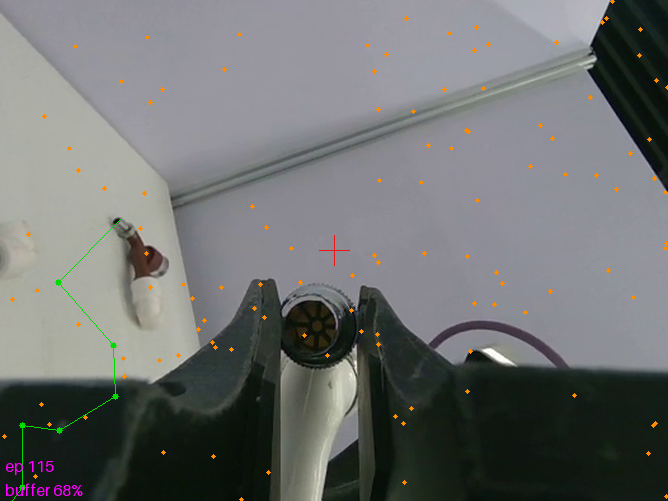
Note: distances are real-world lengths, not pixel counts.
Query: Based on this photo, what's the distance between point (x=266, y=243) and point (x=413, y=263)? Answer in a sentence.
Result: Measured point to point, point (x=266, y=243) and point (x=413, y=263) are 0.296 metres apart.
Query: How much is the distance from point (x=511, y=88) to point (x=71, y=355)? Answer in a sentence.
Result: The direct distance between point (x=511, y=88) and point (x=71, y=355) works out to 0.937 metres.
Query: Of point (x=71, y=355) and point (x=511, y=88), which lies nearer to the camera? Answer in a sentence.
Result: When point (x=71, y=355) and point (x=511, y=88) are compared by distance to the camera, the closer is point (x=71, y=355).
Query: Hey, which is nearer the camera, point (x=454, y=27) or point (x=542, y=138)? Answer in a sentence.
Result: Of point (x=542, y=138) and point (x=454, y=27), the one nearer the lens is point (x=454, y=27).
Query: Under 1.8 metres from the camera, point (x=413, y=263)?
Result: Yes
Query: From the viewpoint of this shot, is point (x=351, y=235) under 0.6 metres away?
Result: No
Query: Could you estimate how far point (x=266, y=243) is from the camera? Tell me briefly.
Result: The image puts point (x=266, y=243) at a depth of 1.007 metres.
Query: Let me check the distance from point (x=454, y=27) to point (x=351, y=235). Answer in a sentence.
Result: The actual distance between point (x=454, y=27) and point (x=351, y=235) is close to 0.419 metres.
